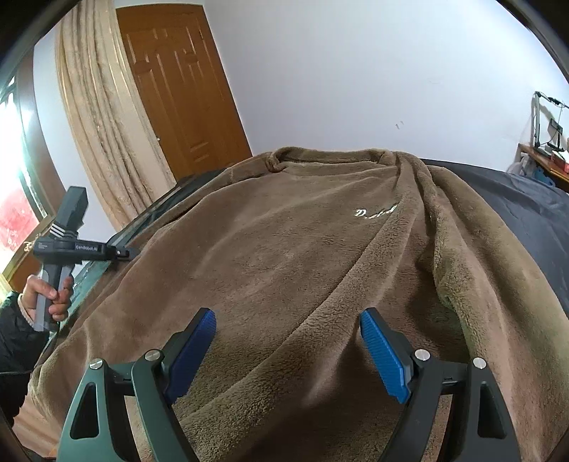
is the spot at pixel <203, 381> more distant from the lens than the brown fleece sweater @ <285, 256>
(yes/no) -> no
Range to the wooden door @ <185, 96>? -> ~116.8 cm
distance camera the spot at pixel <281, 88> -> ~134.9 cm
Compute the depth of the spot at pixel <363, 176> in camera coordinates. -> ~32.8 cm
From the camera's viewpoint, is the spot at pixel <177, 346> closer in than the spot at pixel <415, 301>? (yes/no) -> yes
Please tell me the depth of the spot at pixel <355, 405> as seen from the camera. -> ~10.8 cm
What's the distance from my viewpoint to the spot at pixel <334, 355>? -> ~12.4 cm
